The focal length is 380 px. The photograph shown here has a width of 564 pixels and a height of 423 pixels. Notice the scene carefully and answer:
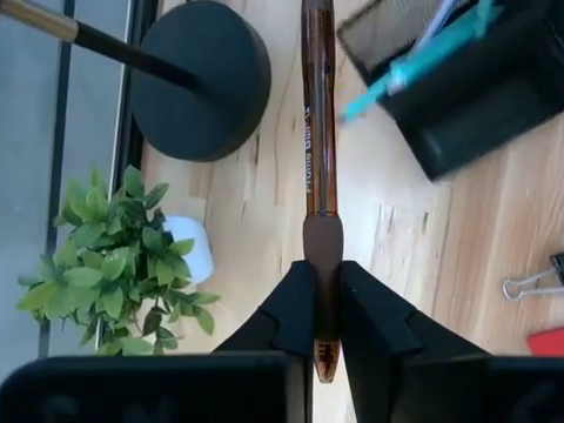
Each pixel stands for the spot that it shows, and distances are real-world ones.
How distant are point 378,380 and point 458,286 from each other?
9.96 inches

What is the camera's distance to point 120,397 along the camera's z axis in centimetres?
3.6

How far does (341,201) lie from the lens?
33.1 centimetres

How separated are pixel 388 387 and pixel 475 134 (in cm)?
26.6

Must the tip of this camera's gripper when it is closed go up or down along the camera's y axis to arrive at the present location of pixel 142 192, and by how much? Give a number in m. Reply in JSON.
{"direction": "up", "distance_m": 0.035}

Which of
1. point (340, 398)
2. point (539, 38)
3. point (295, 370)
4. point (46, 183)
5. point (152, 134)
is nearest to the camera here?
point (295, 370)

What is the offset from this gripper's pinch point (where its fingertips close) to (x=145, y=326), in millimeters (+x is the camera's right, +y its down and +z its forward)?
(-116, 65, 176)

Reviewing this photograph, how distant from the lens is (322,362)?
96 millimetres

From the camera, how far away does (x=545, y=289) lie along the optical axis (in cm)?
26.2

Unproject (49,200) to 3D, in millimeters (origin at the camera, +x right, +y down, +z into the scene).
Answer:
(-1169, -56, 1942)

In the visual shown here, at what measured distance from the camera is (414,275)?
0.304 metres

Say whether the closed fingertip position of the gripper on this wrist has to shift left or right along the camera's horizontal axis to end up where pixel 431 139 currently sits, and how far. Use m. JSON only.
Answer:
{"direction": "right", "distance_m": 0.103}

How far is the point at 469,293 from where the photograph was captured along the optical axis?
28.6cm

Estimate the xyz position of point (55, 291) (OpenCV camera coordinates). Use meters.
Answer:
(-0.141, 0.050, 0.240)

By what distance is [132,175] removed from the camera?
11.82 inches

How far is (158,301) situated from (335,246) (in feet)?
0.740

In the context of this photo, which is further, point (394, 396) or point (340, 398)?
point (340, 398)

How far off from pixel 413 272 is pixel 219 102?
0.747ft

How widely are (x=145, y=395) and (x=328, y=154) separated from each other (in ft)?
0.270

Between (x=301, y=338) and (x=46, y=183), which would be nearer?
(x=301, y=338)

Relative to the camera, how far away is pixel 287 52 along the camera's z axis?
0.352m

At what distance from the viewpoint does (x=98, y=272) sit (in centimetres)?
24.4

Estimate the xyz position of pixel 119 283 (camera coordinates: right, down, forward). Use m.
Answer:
(-0.111, 0.049, 0.261)

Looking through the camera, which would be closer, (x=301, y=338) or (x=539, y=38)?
(x=301, y=338)

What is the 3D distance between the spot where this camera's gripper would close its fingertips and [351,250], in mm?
223

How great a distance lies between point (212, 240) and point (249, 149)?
100 mm

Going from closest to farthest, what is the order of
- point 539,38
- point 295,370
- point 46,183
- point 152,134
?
point 295,370
point 539,38
point 152,134
point 46,183
